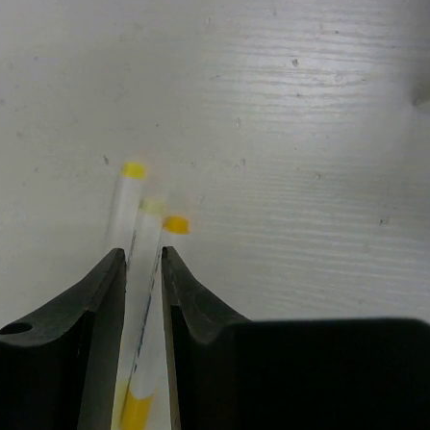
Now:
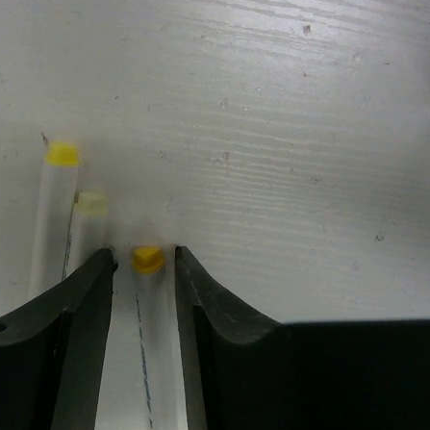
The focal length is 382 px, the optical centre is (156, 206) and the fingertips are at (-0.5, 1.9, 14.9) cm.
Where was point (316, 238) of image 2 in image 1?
[326, 225]
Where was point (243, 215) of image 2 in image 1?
[261, 209]
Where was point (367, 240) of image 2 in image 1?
[373, 224]
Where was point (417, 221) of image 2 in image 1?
[415, 205]
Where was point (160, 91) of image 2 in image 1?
[188, 118]
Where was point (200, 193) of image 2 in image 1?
[224, 193]
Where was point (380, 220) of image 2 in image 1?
[382, 206]
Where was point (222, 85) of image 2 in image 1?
[235, 109]
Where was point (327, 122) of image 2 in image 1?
[321, 129]
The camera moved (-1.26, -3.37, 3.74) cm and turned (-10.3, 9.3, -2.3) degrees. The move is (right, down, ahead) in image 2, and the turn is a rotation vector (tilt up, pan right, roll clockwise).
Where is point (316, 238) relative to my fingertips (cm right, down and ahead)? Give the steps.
In image 1: (326, 225)
Lens distortion: small
With the camera's turn undone = (326, 225) rotated by (10.3, -9.3, 2.3) degrees = (257, 162)
Parallax in y = 162 - 238 = -76 px
Pixels from centre = 162 - 206 = -44 px
Depth = (focal length * move down - pixels from centre * move ahead) / parallax = (382 * (-3.37) - (-44) * 3.74) / (-76) = (-1287.34 - (-164.56)) / (-76) = -1122.78 / (-76) = 14.8 cm
Right of the camera = (x - centre x) * depth / focal length = (316 - 156) * 14.8 / 382 = 6.2 cm
Down from the camera = (y - centre y) * depth / focal length = (238 - 206) * 14.8 / 382 = 1.2 cm
Offset = (right, down, depth) - fingertips = (6.2, 1.2, 14.8) - (-0.5, 1.9, 14.9) = (6.7, -0.7, -0.1) cm
Would the fingertips close on that exact spot? no
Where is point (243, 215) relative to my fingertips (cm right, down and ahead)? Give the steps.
In image 1: (261, 209)
Lens distortion: small
With the camera's turn undone = (261, 209) rotated by (10.3, -9.3, 2.3) degrees = (199, 143)
Parallax in y = 143 - 215 = -72 px
Pixels from centre = 143 - 206 = -63 px
Depth = (focal length * move down - pixels from centre * move ahead) / parallax = (382 * (-3.37) - (-63) * 3.74) / (-72) = (-1287.34 - (-235.62)) / (-72) = -1051.72 / (-72) = 14.6 cm
Right of the camera = (x - centre x) * depth / focal length = (243 - 156) * 14.6 / 382 = 3.3 cm
Down from the camera = (y - centre y) * depth / focal length = (215 - 206) * 14.6 / 382 = 0.3 cm
Offset = (right, down, depth) - fingertips = (3.3, 0.3, 14.6) - (-0.5, 1.9, 14.9) = (3.8, -1.6, -0.3) cm
Would the fingertips close on that exact spot? maybe
